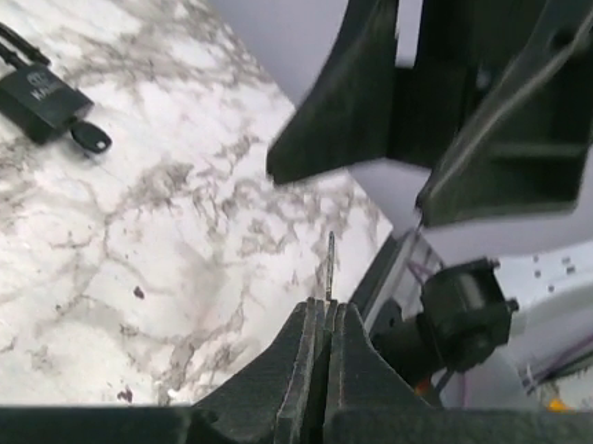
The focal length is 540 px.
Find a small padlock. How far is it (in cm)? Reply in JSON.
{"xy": [32, 96], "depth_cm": 37.5}
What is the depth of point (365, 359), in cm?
10.0
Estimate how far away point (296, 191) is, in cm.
64.1
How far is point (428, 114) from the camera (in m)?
0.252
